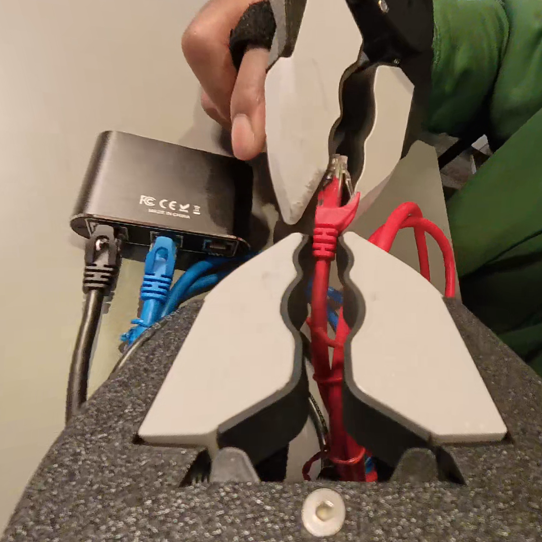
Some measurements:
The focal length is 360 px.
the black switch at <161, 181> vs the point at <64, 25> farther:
The point at <64, 25>.
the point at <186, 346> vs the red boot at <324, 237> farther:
The red boot at <324, 237>.
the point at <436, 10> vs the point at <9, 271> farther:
The point at <436, 10>.
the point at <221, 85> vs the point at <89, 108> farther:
The point at <89, 108>.
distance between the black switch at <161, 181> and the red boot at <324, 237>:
93 millimeters.
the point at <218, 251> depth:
189 millimeters.
